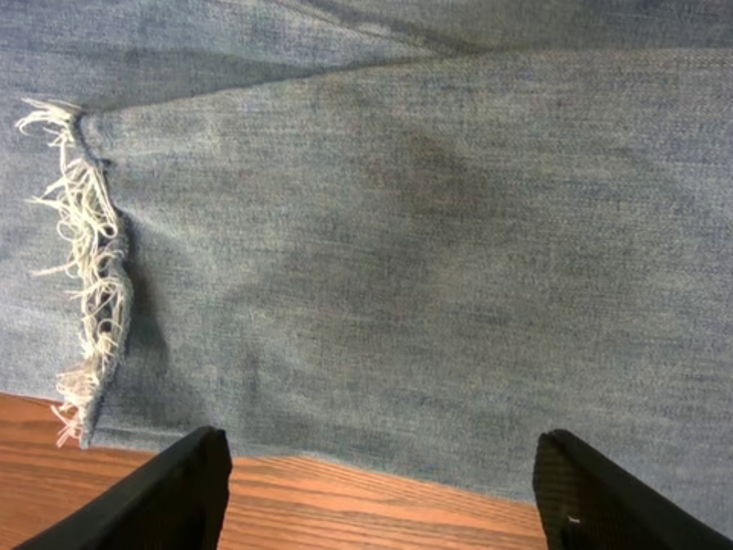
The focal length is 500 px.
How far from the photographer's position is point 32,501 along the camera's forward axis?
33.2 centimetres

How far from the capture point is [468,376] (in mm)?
229

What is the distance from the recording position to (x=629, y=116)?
174mm

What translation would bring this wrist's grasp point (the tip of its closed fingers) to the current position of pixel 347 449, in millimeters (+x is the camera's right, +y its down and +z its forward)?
(-12, 57, 166)

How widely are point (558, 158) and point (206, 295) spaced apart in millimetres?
168

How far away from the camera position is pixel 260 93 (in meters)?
0.198

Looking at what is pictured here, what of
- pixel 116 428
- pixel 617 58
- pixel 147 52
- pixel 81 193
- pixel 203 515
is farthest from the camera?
pixel 116 428

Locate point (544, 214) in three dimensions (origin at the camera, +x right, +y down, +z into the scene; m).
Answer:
(0.070, -0.024, 0.193)

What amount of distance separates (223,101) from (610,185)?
0.156 meters

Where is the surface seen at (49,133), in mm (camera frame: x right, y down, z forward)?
(-142, -64, 225)

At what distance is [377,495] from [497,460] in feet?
0.228

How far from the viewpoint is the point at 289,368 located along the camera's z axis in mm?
248

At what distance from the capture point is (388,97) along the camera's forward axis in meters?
0.189

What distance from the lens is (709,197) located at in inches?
7.02

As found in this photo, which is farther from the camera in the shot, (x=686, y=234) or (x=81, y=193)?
(x=81, y=193)

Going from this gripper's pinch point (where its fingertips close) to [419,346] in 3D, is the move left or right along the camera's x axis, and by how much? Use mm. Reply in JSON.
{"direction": "right", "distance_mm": 22}

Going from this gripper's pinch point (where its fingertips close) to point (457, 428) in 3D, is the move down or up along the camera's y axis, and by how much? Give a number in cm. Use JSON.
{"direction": "down", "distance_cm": 4.1}

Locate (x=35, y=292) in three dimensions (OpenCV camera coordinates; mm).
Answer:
(-173, 9, 262)

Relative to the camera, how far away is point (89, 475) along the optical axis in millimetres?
311

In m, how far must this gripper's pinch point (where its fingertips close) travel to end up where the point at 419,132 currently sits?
0.133

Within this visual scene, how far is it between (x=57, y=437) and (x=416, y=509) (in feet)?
0.718

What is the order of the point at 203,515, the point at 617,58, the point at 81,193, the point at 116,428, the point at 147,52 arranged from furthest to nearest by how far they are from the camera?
the point at 116,428
the point at 81,193
the point at 147,52
the point at 617,58
the point at 203,515

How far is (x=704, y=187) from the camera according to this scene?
17.7 cm

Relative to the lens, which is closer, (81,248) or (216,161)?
(216,161)

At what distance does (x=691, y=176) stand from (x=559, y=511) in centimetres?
14.8

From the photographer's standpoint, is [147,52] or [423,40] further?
[147,52]

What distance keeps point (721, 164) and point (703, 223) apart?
22 mm
